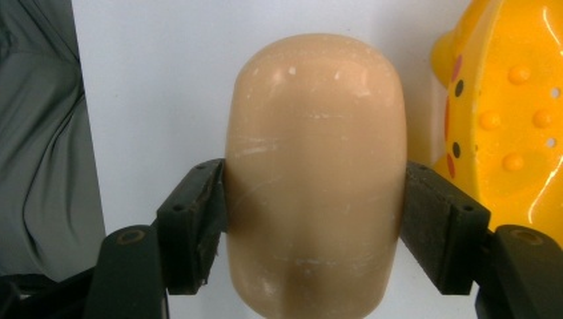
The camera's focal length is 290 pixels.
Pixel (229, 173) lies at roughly 0.085 m from the camera.
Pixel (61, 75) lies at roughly 0.229 m from the camera.
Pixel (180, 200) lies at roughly 0.068 m from the camera.
